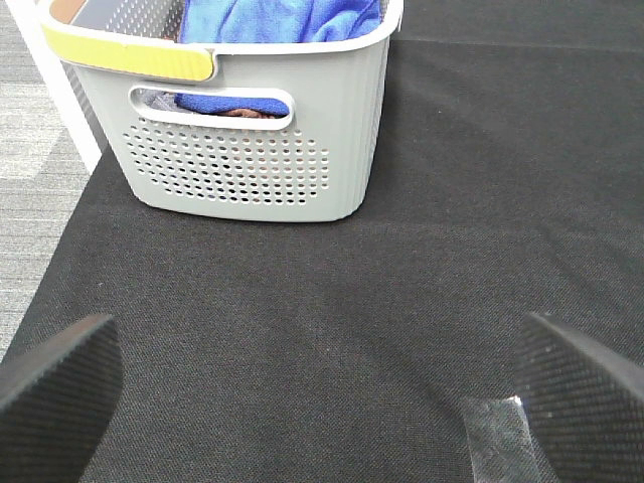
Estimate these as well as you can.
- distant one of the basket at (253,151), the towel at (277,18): the towel
